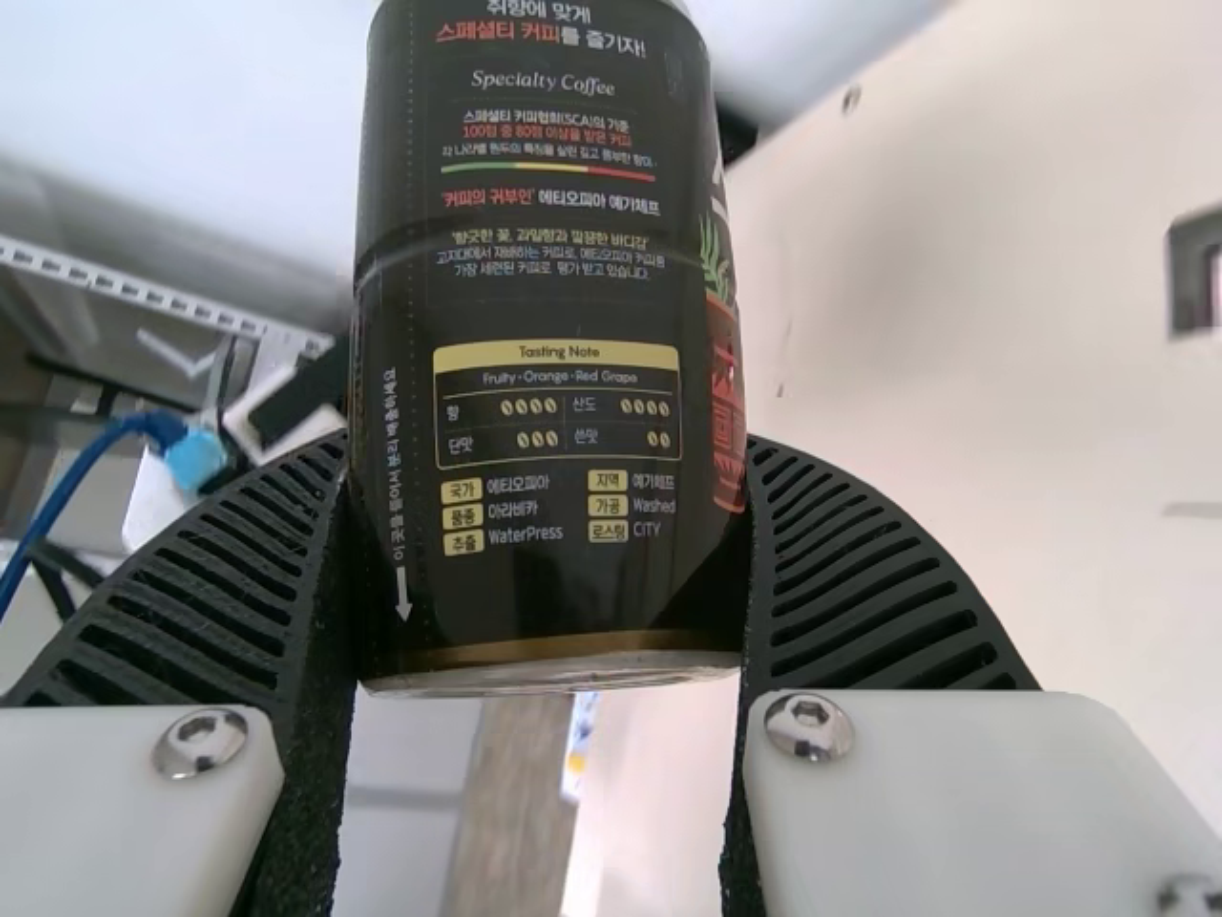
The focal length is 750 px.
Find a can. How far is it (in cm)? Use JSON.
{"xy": [554, 539], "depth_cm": 9.1}
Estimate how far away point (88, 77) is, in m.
0.73
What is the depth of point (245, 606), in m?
0.08
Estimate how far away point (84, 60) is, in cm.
71.0
